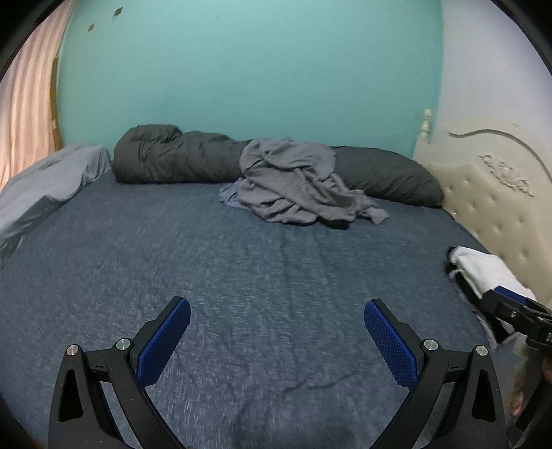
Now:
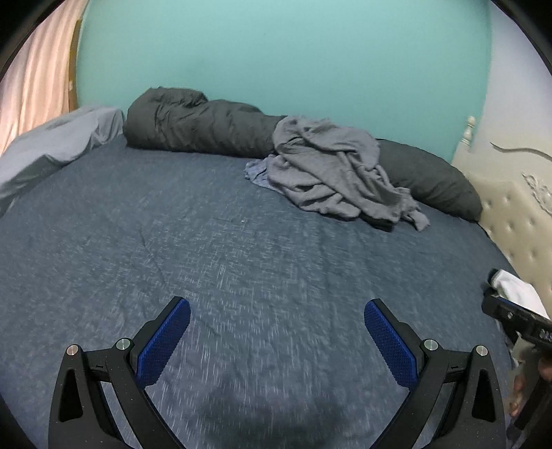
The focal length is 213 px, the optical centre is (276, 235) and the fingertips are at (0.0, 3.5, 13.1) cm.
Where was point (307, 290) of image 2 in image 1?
[271, 281]
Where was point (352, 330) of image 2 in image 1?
[307, 307]
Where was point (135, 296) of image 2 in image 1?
[147, 298]
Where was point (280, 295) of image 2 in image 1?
[250, 287]
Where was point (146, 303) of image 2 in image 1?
[156, 302]
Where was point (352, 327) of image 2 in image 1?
[307, 305]
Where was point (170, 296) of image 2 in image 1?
[172, 295]
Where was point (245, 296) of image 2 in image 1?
[225, 289]
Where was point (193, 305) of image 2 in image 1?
[190, 300]
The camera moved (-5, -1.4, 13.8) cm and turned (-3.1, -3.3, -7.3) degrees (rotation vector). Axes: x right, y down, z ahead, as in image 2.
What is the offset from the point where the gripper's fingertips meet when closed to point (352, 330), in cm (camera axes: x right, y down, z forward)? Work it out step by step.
Same point in image 1: (307, 307)
Lens distortion: too large to triangulate
Depth: about 31.0 cm
Right of the camera: about 12.5 cm
Down from the camera: about 15.6 cm
From the fingertips = (right, down, depth) - fingertips = (12.5, 15.6, 31.0) - (0.0, 3.5, 13.1) = (12.5, 12.1, 17.9) cm
Would closing now pinch that exact spot? no
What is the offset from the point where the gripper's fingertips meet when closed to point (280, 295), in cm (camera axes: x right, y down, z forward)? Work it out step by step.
Same point in image 1: (250, 287)
Lens distortion: small
Without the rotation = (250, 287) rotated by (3.1, 3.3, 7.3) degrees = (257, 272)
Disparity in x = 257 - 280 = -23 px
Pixels from centre = 257 - 276 = -19 px
Depth = (focal length * move right - pixels from centre * move ahead) / disparity = (213 * (-5) - (-19) * 13.8) / (-23) = (-1065 - (-262.2)) / (-23) = -802.8 / (-23) = 34.9 cm
Right of the camera: about 0.7 cm
Down from the camera: about 10.2 cm
From the fingertips = (right, down, depth) - fingertips = (0.7, 10.2, 34.9) - (0.0, 3.5, 13.1) = (0.7, 6.7, 21.8) cm
Would closing now pinch that exact spot? no
